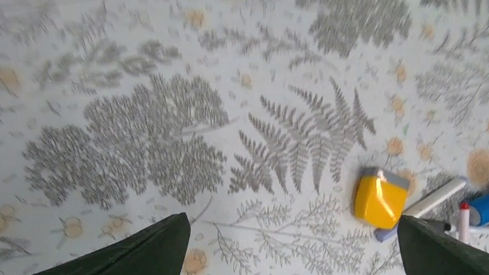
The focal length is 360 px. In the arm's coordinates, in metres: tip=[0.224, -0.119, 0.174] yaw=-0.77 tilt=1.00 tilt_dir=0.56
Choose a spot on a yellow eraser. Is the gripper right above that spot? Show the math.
Yellow eraser: pixel (382, 187)
Spot straight below the gripper: (228, 216)
Error right in the image ~ 0.136 m
Error up in the image ~ 0.025 m
Image right, in the arm's axes = (cos(yaw), sin(yaw)) = (cos(-0.77), sin(-0.77)) = (0.718, -0.696)
Image up, in the arm's axes = (-sin(yaw), cos(yaw)) = (0.696, 0.718)
Move = error right * image right + error up * image up = 0.136 * (0.718, -0.696) + 0.025 * (0.696, 0.718) = (0.115, -0.077) m
Goal = tip + move = (0.224, -0.119) + (0.115, -0.077) = (0.339, -0.196) m
Length of the move = sqrt(0.115**2 + (-0.077)**2) = 0.138 m
Lined up (within 0.02 m)? 0.138 >= 0.02, so no
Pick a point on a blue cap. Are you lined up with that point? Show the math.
Blue cap: pixel (487, 209)
Spot straight below the gripper: (228, 216)
Error right in the image ~ 0.262 m
Error up in the image ~ 0.004 m
Image right, in the arm's axes = (cos(yaw), sin(yaw)) = (cos(-0.77), sin(-0.77)) = (0.718, -0.696)
Image up, in the arm's axes = (-sin(yaw), cos(yaw)) = (0.696, 0.718)
Move = error right * image right + error up * image up = 0.262 * (0.718, -0.696) + 0.004 * (0.696, 0.718) = (0.191, -0.179) m
Goal = tip + move = (0.224, -0.119) + (0.191, -0.179) = (0.415, -0.298) m
Length of the move = sqrt(0.191**2 + (-0.179)**2) = 0.262 m
Lined up (within 0.02 m)? 0.262 >= 0.02, so no
